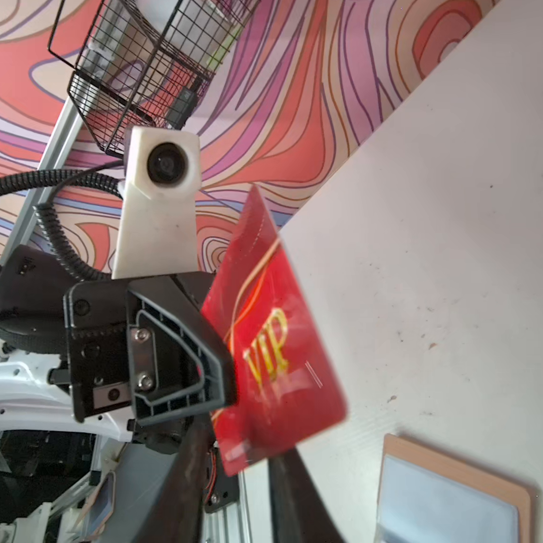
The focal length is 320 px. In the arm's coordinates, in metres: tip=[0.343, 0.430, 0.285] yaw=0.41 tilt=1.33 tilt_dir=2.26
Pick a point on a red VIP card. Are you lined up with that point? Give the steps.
Red VIP card: at (284, 364)
Spot straight below the gripper: (508, 509)
Gap right in the picture ≈ 0.030 m (as if seen from straight overhead; perspective puts the point's pixel left of the landing spot)
Gap up in the picture ≈ 0.009 m
Picture right, in the arm's axes = (cos(yaw), sin(yaw)) = (cos(0.41), sin(0.41)) = (0.917, 0.399)
Picture up, in the arm's axes = (-sin(yaw), cos(yaw)) = (-0.399, 0.917)
Move = gap right × picture right + gap up × picture up = 0.030 × (0.917, 0.399) + 0.009 × (-0.399, 0.917) = (0.024, 0.020) m
Goal = tip + move = (0.343, 0.430) + (0.024, 0.020) = (0.367, 0.450) m
Length of the move = √(0.024² + 0.020²) = 0.031 m
Lined up (within 0.02 m)? 0.031 ≥ 0.02, so no
